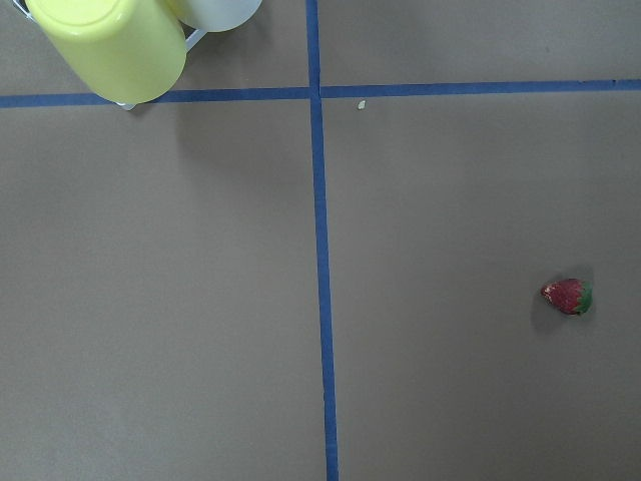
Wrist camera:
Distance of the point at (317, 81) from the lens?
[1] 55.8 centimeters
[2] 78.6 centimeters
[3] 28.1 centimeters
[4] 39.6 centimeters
4
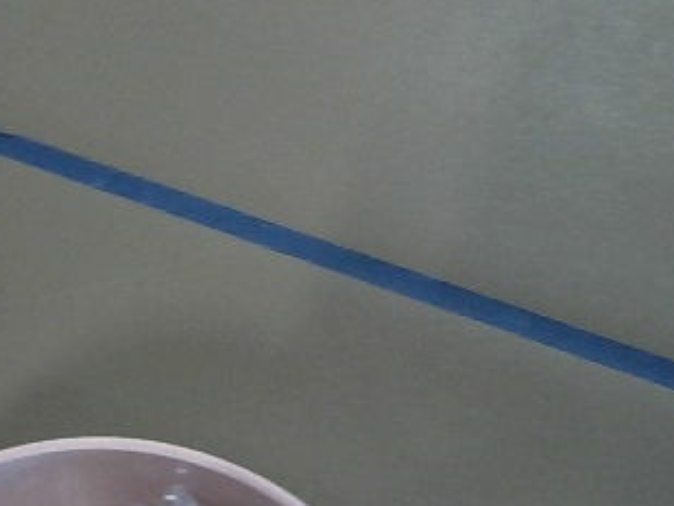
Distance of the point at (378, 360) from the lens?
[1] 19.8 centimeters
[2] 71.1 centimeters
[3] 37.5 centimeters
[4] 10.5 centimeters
3
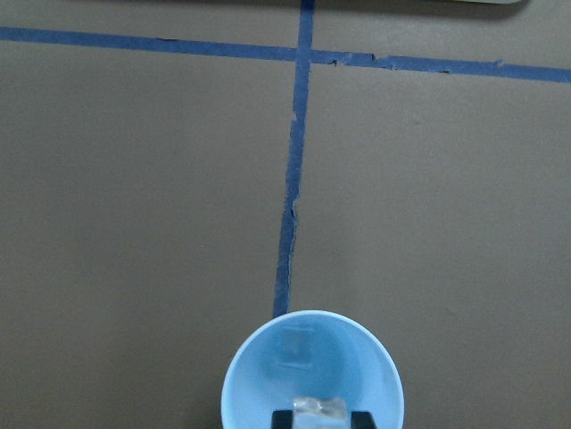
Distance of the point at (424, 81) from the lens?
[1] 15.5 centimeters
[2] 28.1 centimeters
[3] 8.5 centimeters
2
